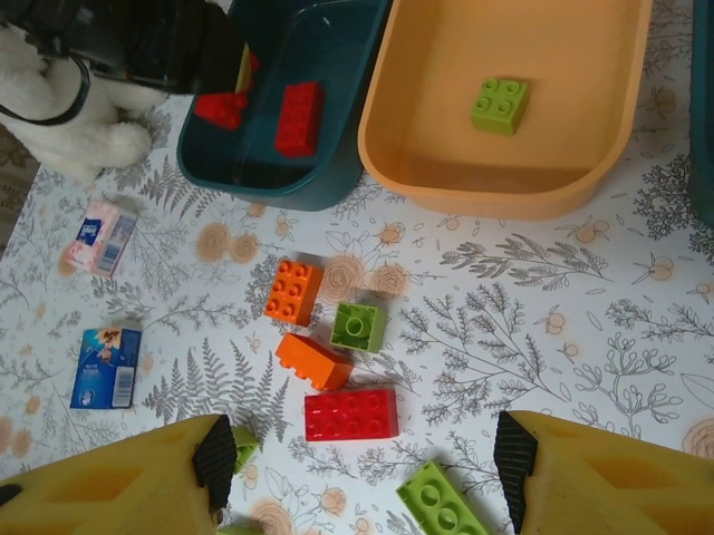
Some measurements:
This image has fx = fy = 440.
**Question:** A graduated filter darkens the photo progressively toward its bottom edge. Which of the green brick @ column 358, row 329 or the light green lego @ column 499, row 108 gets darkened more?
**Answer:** The green brick

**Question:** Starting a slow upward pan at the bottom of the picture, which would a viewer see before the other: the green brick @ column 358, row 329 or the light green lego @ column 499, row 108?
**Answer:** The green brick

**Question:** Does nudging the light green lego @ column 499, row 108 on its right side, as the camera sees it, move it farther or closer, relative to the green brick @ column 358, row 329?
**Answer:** Closer

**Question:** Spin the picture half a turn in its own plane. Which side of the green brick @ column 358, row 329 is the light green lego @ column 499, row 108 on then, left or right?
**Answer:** Left

